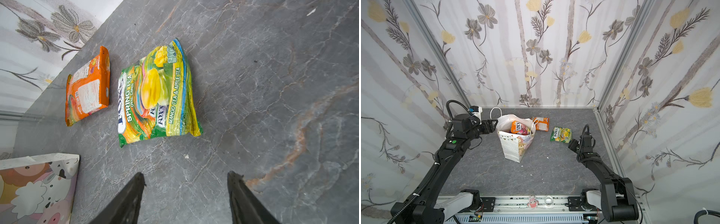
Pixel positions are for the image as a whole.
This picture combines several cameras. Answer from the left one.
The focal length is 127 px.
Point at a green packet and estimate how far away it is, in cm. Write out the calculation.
Location: (155, 92)
Edge pixels: (149, 54), (160, 136)
Size in pixels = sqrt((160 - 149)**2 + (136 - 54)**2) = 83 px
Actual size ~ 11.5 cm
Distance = focal length * actual size / size in pixels = 127 * 11.5 / 83 = 17.6 cm
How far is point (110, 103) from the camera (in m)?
0.27
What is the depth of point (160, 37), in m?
0.23
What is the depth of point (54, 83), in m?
0.47
